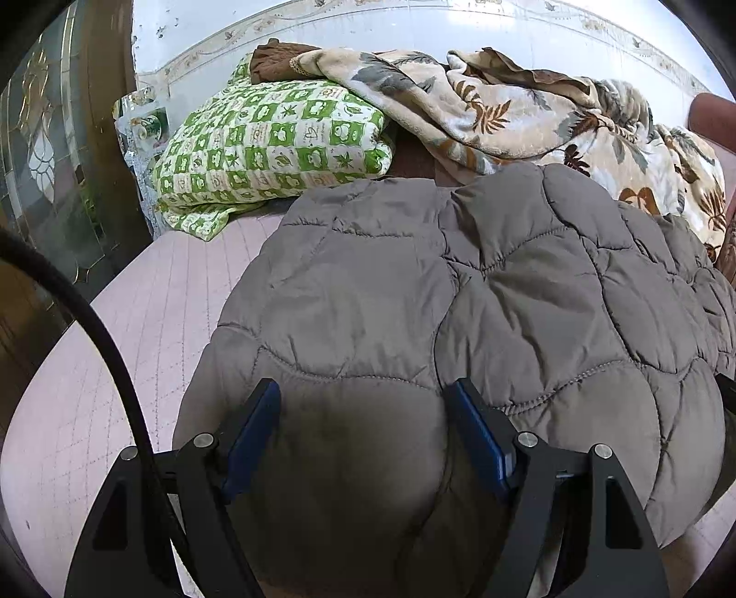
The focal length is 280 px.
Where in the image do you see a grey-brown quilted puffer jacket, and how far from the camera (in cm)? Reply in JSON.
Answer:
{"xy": [460, 299], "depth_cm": 14.1}

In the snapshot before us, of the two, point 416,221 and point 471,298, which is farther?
point 416,221

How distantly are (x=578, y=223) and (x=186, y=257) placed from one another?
522 millimetres

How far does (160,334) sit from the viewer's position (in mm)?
271

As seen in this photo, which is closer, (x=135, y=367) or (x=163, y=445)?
(x=163, y=445)

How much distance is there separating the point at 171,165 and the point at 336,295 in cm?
52.2

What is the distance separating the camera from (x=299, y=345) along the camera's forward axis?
12.9 cm

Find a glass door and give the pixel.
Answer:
[41,161]

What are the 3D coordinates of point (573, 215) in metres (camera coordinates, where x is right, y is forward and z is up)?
(0.136, 0.141, 0.060)

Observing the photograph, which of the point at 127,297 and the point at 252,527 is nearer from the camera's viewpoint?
the point at 252,527

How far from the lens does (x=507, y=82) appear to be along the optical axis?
1.232 ft

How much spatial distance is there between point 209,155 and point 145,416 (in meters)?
0.415

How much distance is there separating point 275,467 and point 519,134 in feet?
1.614

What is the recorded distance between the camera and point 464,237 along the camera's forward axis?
0.182 metres

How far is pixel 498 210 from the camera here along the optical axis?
0.166 metres

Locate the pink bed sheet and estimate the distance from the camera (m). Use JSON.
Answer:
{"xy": [151, 312], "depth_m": 0.306}

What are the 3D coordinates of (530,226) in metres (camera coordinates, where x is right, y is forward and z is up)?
(0.103, 0.151, 0.050)

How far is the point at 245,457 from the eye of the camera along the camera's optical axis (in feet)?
0.241

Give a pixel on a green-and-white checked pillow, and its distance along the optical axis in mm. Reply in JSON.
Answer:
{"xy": [271, 142], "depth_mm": 342}

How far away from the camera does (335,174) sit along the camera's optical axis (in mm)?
365

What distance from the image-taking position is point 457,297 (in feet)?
0.470
